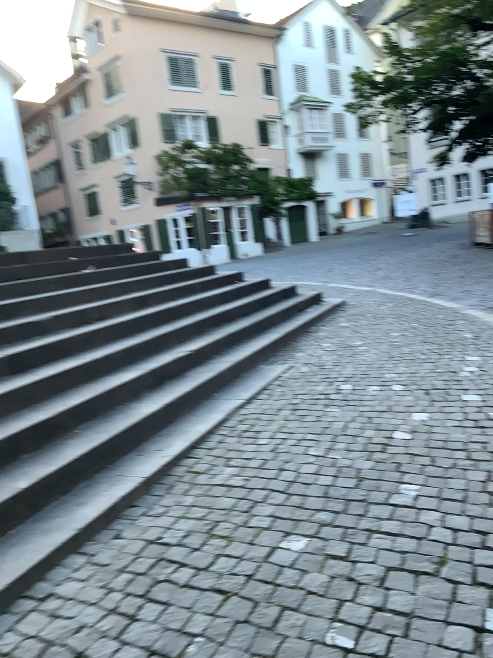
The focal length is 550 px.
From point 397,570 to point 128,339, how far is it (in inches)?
126

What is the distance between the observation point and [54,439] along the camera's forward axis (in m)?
3.10

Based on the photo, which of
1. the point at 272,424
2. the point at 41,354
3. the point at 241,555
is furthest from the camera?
the point at 41,354

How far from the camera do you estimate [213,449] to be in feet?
10.7

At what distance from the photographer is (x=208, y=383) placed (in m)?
4.37

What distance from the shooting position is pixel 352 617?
178 cm

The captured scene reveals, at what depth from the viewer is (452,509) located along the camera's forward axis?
2.35 meters

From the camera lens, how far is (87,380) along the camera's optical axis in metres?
3.82

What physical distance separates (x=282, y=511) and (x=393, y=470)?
0.65 meters

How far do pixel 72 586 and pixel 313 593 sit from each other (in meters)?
0.92

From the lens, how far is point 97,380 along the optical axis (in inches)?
151

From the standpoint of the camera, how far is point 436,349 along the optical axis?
4836 mm

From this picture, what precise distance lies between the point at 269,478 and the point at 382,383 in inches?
64.9

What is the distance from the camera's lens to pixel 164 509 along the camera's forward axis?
8.63 ft

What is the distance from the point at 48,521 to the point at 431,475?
182 centimetres

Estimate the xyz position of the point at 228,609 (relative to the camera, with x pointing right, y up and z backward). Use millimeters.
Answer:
(-58, -983, -1874)

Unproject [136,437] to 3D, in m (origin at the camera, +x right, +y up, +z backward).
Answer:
(-0.67, -0.70, -3.35)

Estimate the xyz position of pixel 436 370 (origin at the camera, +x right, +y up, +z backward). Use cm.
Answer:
(150, -38, -428)

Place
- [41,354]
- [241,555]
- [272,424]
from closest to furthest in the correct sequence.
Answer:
[241,555], [272,424], [41,354]

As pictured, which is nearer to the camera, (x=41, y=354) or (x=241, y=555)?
(x=241, y=555)

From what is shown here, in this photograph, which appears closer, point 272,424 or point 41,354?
point 272,424

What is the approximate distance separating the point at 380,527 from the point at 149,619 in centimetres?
99
